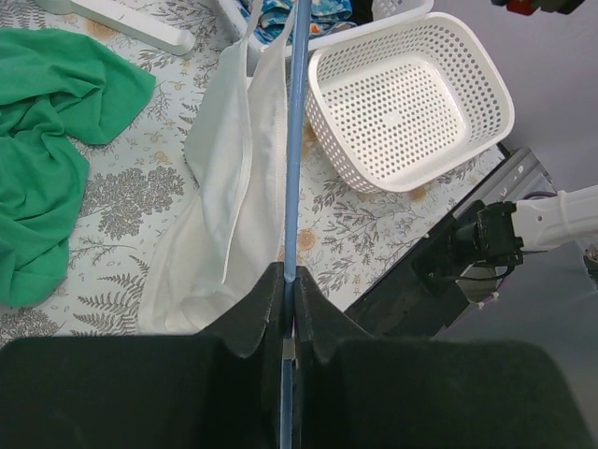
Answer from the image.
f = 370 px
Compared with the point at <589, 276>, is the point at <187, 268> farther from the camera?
No.
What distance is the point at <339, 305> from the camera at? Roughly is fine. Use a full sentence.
The point at <339, 305> is at a depth of 524 millimetres.
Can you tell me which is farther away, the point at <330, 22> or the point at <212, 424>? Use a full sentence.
In this photo, of the point at <330, 22> and the point at <212, 424>, the more distant one is the point at <330, 22>.
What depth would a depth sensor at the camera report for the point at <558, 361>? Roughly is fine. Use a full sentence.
In camera coordinates, the point at <558, 361> has a depth of 638 millimetres.
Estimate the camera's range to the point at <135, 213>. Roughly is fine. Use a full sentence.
The point at <135, 213> sits 460 millimetres from the camera.
